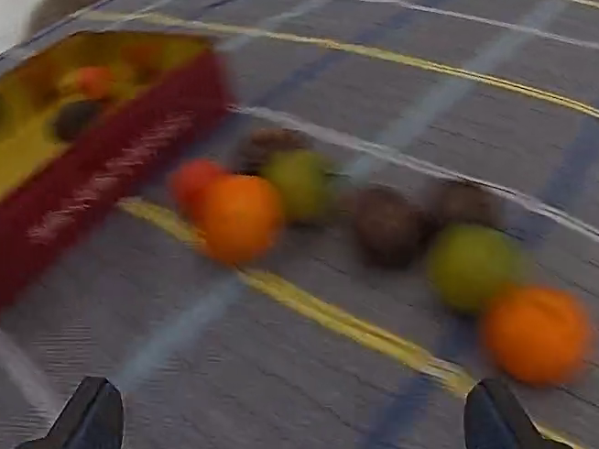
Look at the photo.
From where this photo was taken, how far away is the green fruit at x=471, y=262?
Depth: 20.5 cm.
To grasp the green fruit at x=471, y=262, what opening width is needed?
I'd say 3.4 cm.
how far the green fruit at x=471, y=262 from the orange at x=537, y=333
I'd say 3.9 cm.
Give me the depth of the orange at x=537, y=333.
Roughly 17.9 cm.
